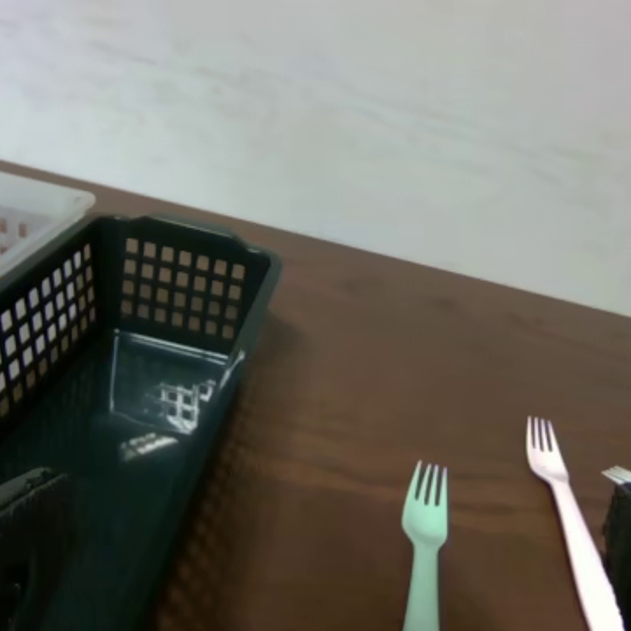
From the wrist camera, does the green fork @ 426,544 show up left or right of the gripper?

Right.

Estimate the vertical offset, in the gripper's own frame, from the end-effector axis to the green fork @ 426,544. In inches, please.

6.6 inches down.

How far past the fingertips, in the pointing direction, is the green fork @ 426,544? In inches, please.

6.0 inches.

